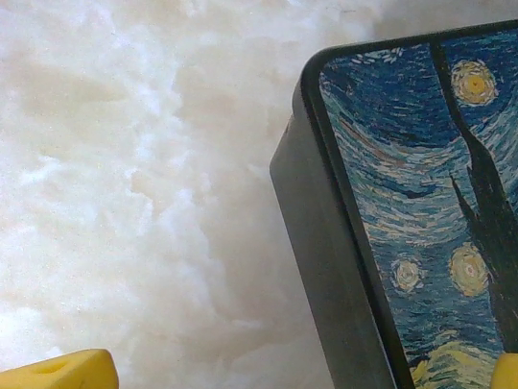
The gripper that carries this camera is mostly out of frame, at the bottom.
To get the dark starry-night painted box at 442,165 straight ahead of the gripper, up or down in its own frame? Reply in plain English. In the gripper frame, the vertical direction toward the dark starry-night painted box at 442,165 is up.
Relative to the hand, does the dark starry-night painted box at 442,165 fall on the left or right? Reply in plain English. The dark starry-night painted box at 442,165 lies to the gripper's right.
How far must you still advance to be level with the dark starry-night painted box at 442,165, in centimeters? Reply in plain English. The forward offset of the dark starry-night painted box at 442,165 from the gripper's fingertips along the gripper's axis is 4.8 cm.
